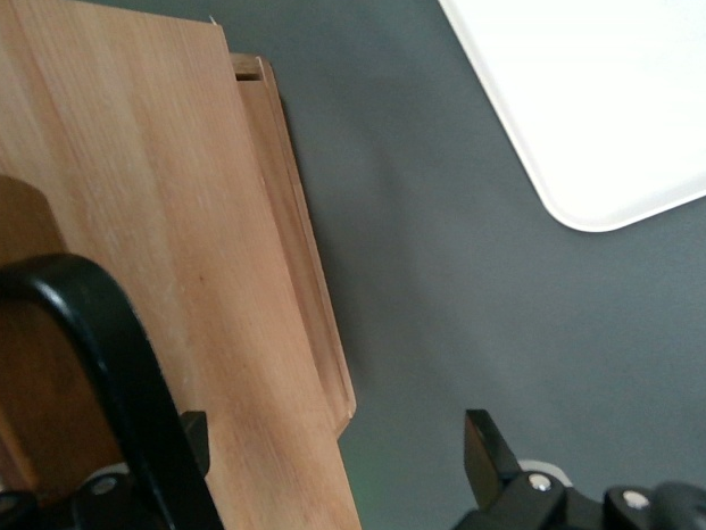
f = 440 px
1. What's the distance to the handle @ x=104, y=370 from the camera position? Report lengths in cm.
8.8 cm or so.
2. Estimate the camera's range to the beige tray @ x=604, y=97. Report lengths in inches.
It's roughly 10.3 in from the lens.
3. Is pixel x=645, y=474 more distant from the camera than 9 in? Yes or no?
yes
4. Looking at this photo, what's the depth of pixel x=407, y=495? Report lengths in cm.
Maybe 47.2 cm.
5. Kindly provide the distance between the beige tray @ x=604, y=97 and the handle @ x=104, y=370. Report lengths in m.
The distance is about 0.292 m.
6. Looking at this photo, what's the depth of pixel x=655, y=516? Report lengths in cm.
Somewhere near 8.2 cm.
